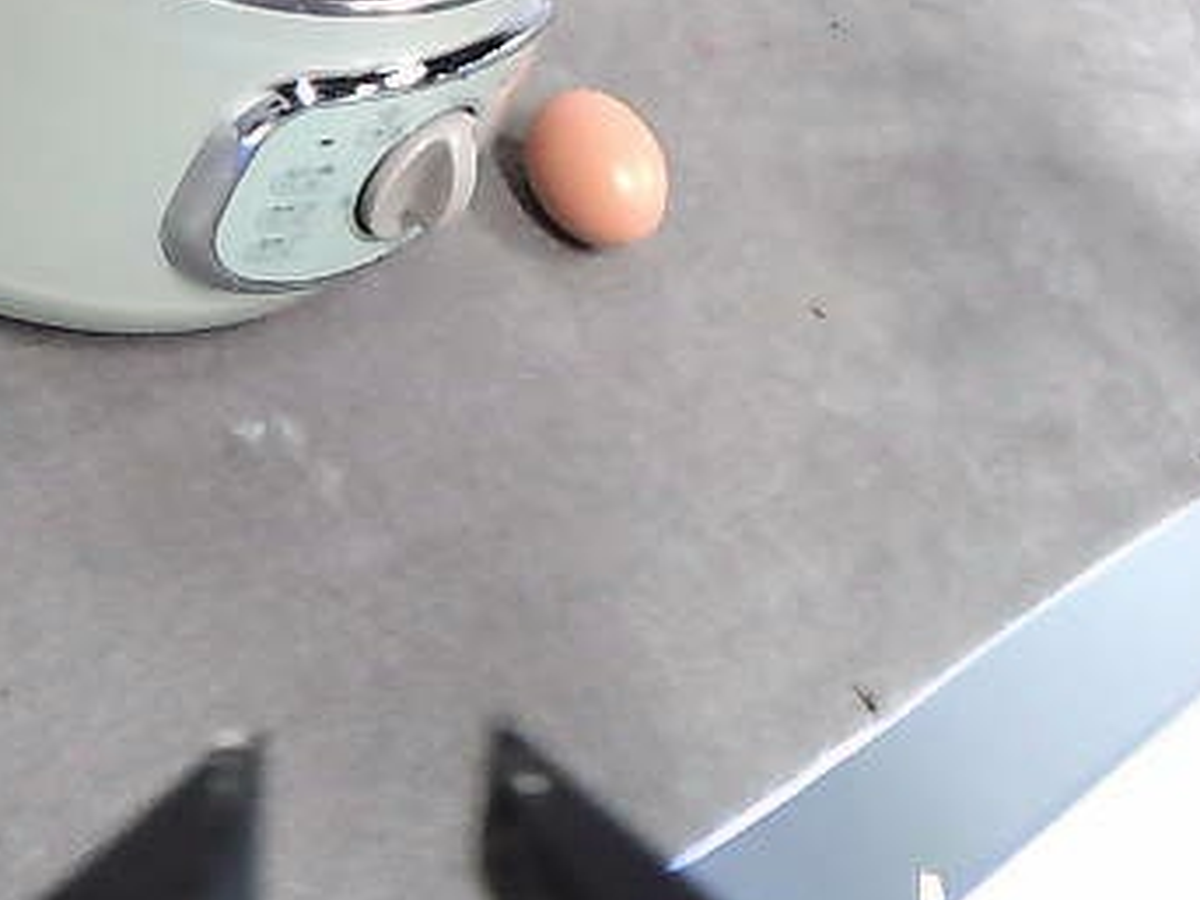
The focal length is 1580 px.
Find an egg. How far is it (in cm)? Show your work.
Pixel: (596, 155)
Edge pixels: (596, 92), (596, 246)
Size in the image = 246 - 92 = 154 px
Physical size ≈ 5.2 cm
Distance = focal length * physical size / size in the image = 1580 * 5.2 / 154 = 53.4 cm
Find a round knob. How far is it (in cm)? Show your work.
Pixel: (425, 183)
Edge pixels: (361, 222), (475, 146)
Size in the image = sqrt((475 - 361)^2 + (222 - 146)^2) = 137 px
Physical size ≈ 3.4 cm
Distance = focal length * physical size / size in the image = 1580 * 3.4 / 137 = 39.2 cm
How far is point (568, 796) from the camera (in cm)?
11.7
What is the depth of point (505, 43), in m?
0.386
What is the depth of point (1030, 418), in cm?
60.3
